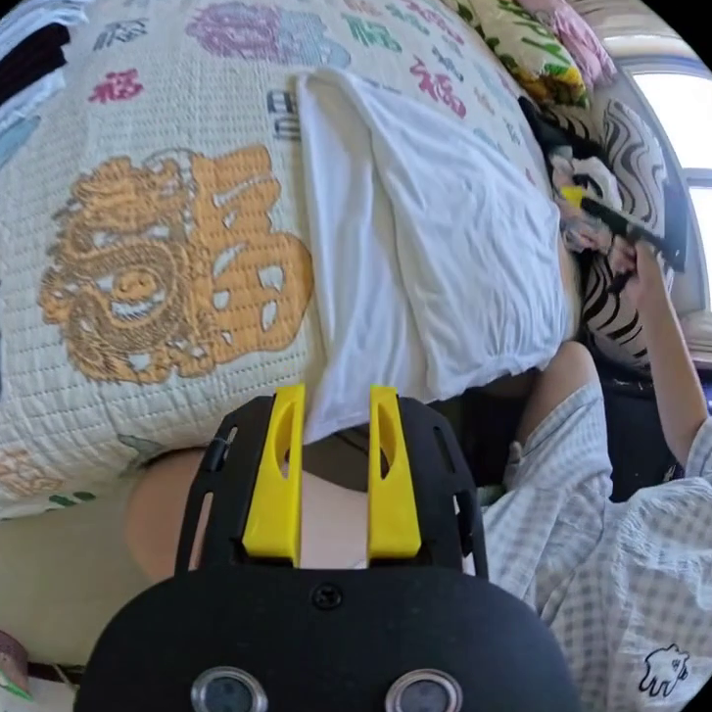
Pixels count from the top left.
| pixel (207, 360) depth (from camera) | 15.0 cm |
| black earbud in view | N |
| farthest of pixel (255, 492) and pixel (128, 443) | pixel (128, 443) |
